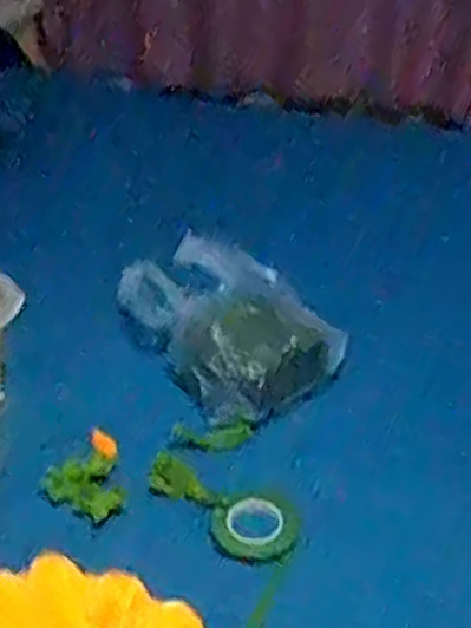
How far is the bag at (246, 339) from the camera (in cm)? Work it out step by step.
Edges: (142, 259), (279, 415)
Real span ≈ 22.1 cm
Span in pixels = √((279 − 142)² + (415 − 259)²) = 208 px
Focal length ≈ 840 px
Depth = focal length × real span / span in pixels = 840 × 22.1 / 208 = 89.2 cm
